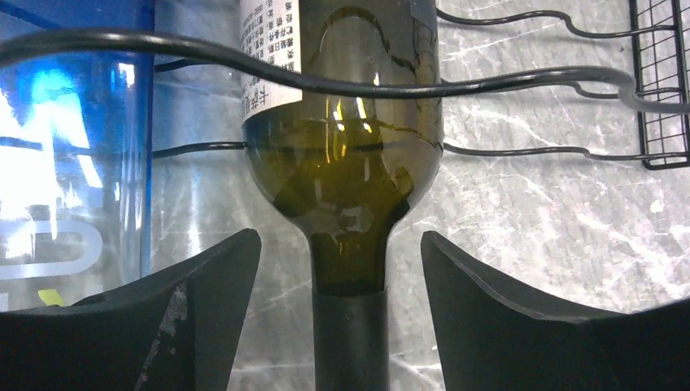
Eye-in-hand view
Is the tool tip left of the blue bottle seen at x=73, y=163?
no
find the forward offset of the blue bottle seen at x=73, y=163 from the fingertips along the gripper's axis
About 2.5 centimeters along the axis.
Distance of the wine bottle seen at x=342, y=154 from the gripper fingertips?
The wine bottle seen at x=342, y=154 is 5.6 centimeters away.
